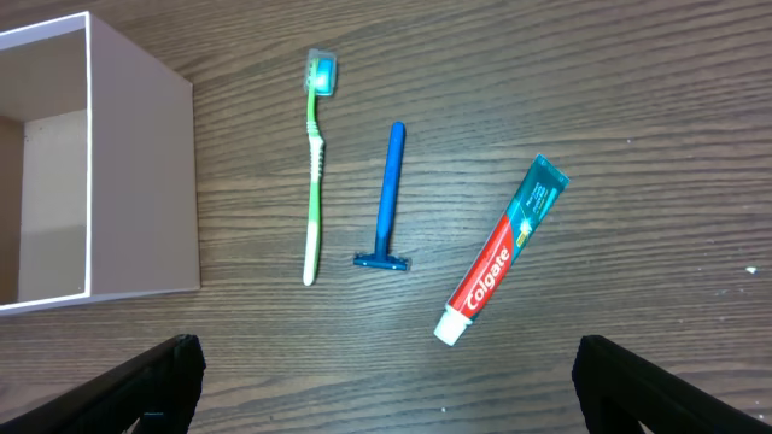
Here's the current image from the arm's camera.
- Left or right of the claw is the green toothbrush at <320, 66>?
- left
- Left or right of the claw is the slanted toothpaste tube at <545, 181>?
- right
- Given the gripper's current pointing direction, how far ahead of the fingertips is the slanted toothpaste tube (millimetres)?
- 190 millimeters
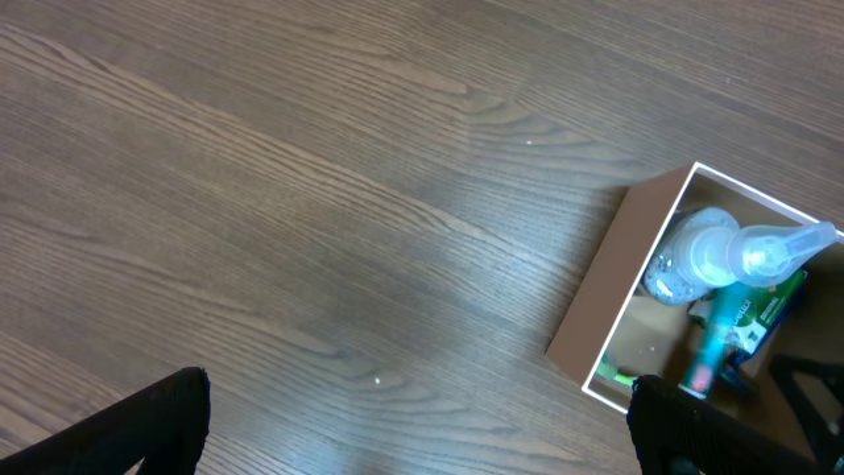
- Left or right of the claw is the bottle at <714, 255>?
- right
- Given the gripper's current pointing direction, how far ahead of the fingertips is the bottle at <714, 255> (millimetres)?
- 168 millimeters
